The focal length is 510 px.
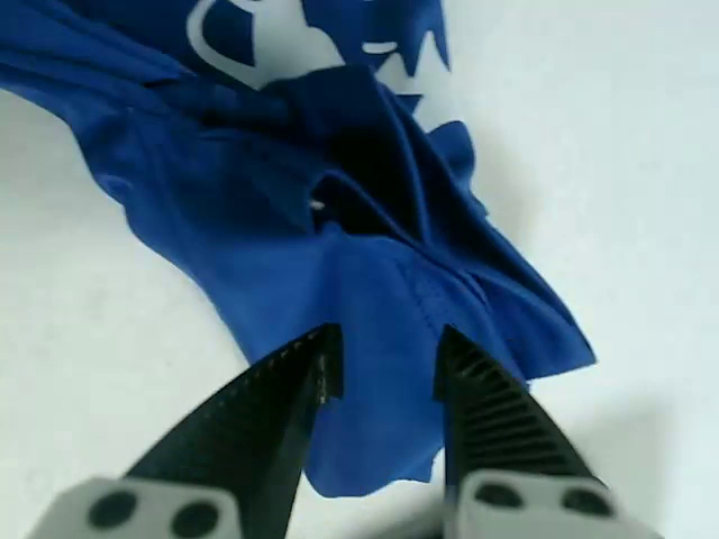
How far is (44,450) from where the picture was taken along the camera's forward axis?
0.166 meters

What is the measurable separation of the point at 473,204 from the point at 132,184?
0.107 m

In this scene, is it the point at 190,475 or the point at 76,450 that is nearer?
the point at 190,475

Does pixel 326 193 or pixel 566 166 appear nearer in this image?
pixel 326 193

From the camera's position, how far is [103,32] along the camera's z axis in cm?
12.9

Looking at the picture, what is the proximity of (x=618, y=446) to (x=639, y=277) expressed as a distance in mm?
84

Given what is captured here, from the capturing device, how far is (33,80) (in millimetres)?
128

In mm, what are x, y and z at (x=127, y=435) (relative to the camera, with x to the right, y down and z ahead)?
(-82, 56, 172)

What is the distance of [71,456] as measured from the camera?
6.64 inches

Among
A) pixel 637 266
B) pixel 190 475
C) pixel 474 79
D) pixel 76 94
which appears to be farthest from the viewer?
pixel 637 266

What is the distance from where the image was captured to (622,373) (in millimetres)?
225

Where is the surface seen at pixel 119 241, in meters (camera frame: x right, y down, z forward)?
(-0.075, -0.008, 0.152)

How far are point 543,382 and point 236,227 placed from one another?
0.472 ft

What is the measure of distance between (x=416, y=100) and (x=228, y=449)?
11.9 centimetres

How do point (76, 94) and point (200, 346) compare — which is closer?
point (76, 94)

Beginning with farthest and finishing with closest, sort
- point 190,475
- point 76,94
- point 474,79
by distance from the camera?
point 474,79
point 76,94
point 190,475

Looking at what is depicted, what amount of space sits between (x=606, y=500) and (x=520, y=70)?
0.459 ft

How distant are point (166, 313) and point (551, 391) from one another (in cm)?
15.7

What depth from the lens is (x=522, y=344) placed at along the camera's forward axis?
0.191 m

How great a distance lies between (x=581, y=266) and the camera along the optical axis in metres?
0.202

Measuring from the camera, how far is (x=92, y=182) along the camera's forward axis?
0.477 ft

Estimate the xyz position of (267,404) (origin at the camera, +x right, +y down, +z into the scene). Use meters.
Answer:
(-0.020, 0.027, 0.101)

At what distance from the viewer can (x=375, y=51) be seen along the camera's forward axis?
0.506ft
